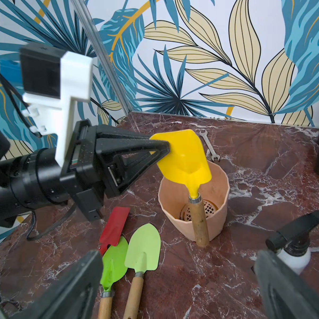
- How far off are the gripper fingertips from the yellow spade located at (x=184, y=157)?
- 14.2cm
